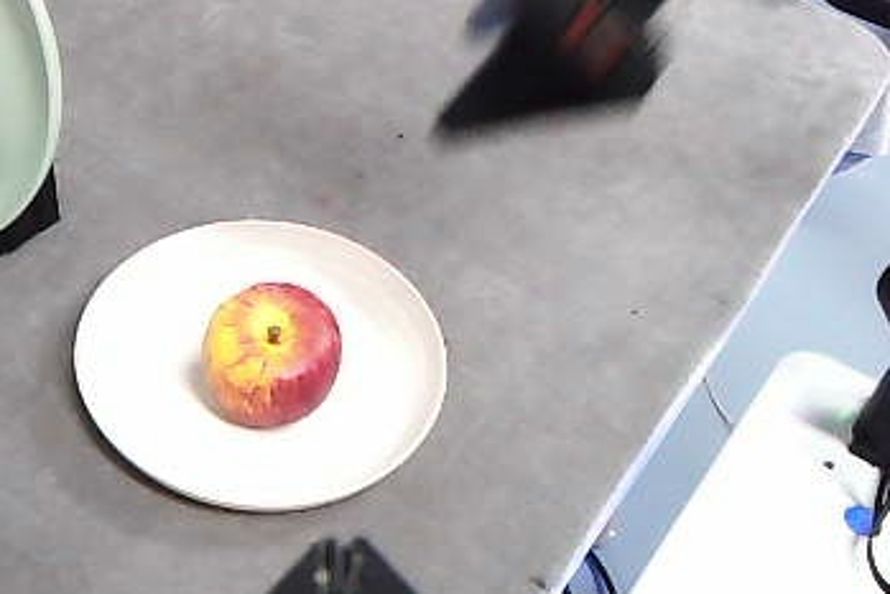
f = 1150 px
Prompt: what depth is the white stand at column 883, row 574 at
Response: 23.5 inches

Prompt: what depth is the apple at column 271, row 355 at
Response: 23.0 inches

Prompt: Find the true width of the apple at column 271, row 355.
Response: 2.9 inches

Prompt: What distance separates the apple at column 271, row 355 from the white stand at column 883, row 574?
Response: 13.1 inches

